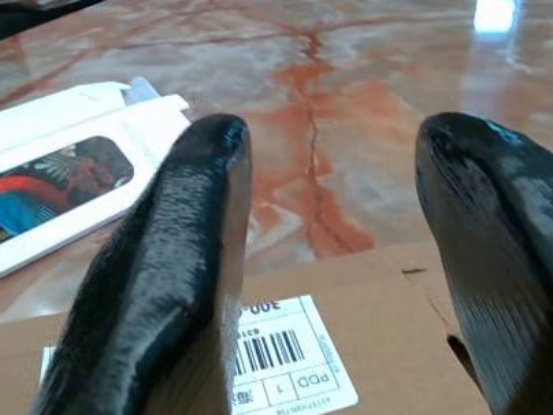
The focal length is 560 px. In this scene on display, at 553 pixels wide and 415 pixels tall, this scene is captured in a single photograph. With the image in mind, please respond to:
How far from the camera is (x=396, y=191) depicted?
306 mm

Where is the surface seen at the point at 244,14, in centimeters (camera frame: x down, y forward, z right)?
(-24.1, 66.7, -4.2)

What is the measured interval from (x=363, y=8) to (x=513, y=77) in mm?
275

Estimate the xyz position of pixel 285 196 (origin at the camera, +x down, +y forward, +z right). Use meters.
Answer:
(-0.007, 0.305, 0.004)

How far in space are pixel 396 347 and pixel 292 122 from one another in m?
0.217

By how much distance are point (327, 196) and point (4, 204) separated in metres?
0.166

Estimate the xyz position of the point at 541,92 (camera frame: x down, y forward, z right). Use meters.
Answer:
(-0.089, 0.423, 0.203)

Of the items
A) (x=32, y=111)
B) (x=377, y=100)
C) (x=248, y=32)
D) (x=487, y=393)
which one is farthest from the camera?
(x=248, y=32)

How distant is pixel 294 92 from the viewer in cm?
43.9

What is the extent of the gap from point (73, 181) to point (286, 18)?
0.430 m

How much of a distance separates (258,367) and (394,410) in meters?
0.047

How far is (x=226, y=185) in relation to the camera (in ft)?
0.240

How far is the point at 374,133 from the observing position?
0.367 meters

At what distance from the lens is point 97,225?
285 millimetres

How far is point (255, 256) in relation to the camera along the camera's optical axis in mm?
263

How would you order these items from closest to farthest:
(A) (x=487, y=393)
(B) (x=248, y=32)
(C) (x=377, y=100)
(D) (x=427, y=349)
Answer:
1. (A) (x=487, y=393)
2. (D) (x=427, y=349)
3. (C) (x=377, y=100)
4. (B) (x=248, y=32)

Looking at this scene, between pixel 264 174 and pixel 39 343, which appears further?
pixel 264 174

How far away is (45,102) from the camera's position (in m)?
0.335

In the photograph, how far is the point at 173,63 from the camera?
513 mm

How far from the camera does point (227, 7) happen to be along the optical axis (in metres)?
0.709

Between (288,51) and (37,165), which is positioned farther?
(288,51)

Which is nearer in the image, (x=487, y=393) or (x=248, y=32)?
(x=487, y=393)

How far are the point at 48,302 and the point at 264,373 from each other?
10.6 cm
